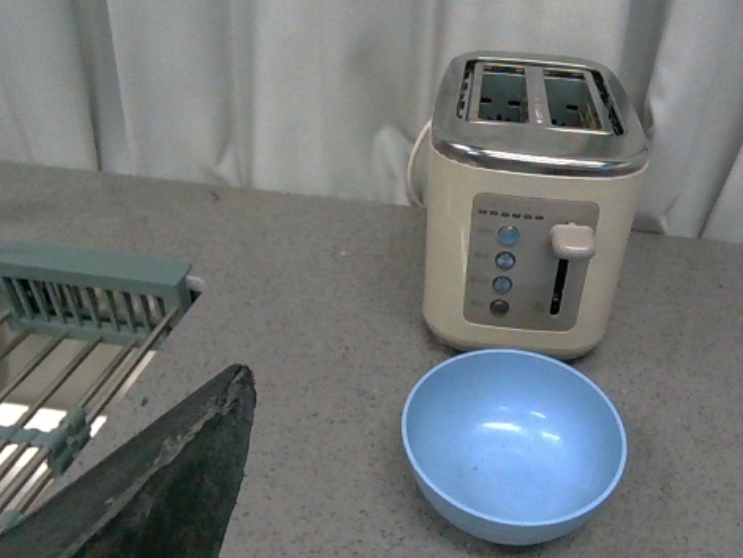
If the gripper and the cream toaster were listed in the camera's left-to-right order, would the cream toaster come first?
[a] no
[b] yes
[a]
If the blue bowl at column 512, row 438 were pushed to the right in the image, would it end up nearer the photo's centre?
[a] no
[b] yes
[a]
